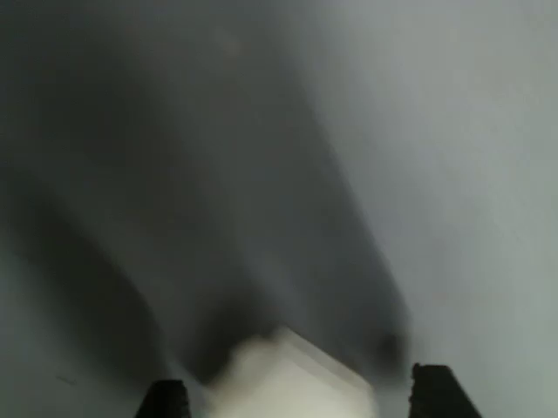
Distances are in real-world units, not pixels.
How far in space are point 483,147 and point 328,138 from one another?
0.027m

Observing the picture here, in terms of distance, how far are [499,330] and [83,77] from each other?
3.59 inches

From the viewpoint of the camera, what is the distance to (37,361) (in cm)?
10.7

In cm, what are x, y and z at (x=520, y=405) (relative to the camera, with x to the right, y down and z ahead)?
(5.3, 4.3, 11.8)

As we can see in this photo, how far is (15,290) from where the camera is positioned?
3.93 inches

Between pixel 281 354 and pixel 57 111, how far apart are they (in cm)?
6.2

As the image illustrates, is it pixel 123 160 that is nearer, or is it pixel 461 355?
pixel 123 160

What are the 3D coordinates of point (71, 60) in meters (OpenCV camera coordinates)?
(-0.032, -0.023, 0.083)

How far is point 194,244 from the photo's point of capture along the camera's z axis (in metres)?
0.097

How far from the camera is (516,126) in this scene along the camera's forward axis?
0.090 meters

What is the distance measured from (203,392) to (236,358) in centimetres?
1.1

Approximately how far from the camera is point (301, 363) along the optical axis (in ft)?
0.355

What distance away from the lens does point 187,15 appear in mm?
81

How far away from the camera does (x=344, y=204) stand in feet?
0.312

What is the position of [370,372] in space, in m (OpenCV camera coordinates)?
(0.019, 0.034, 0.112)

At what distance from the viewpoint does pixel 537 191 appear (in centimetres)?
9.5

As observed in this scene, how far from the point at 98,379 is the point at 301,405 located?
1.64 inches

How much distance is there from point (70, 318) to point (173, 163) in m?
0.039

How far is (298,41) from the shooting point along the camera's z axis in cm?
8.3

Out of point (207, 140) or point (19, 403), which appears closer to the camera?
point (207, 140)

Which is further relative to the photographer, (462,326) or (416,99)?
(462,326)
